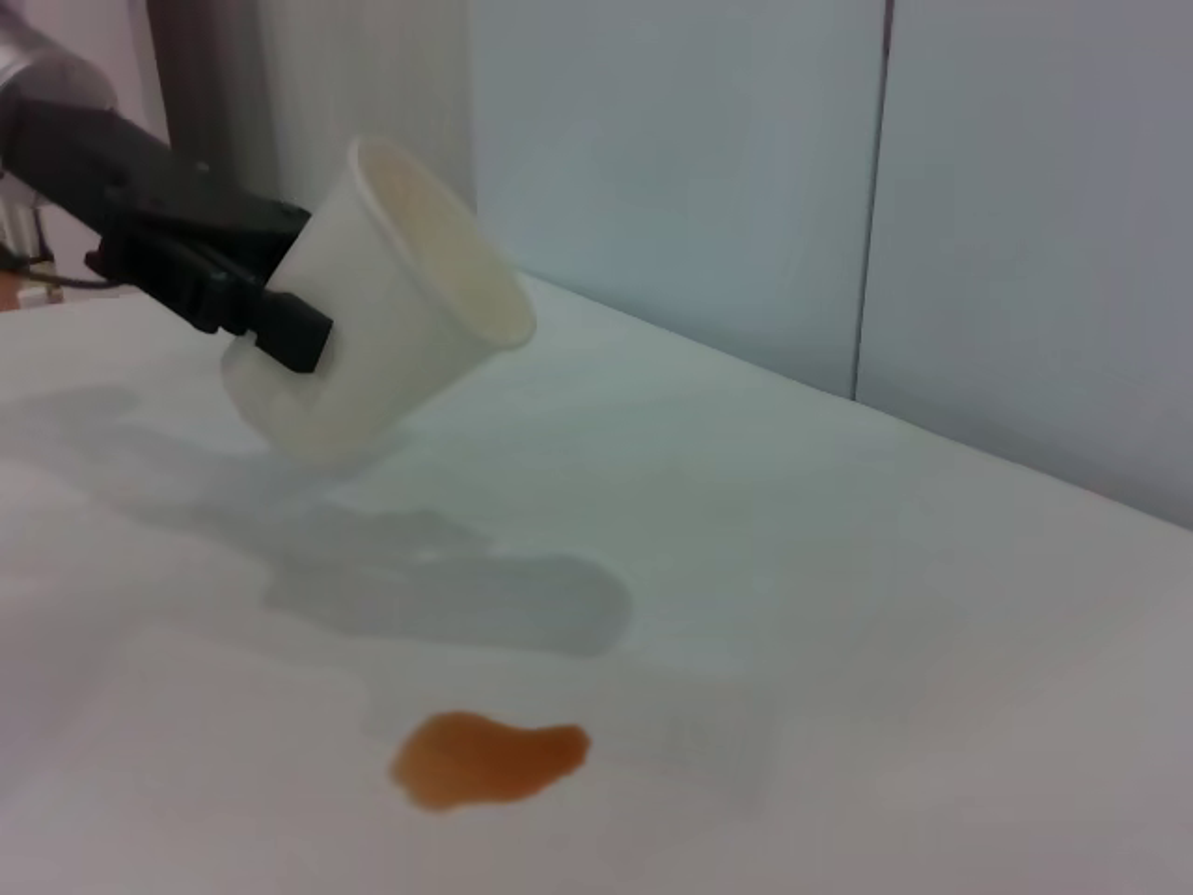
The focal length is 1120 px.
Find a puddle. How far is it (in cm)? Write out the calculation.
Position in the image: (487, 761)
Opposite edges: (394, 760), (584, 760)
Span in the image = 584 − 394 = 190 px
True span ≈ 5.7 cm
Distance from the camera = focal length × true span / span in the image = 1120 × 5.7 / 190 = 33.6 cm
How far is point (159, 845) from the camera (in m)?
0.308
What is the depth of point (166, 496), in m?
0.508
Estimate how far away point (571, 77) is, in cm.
80.4
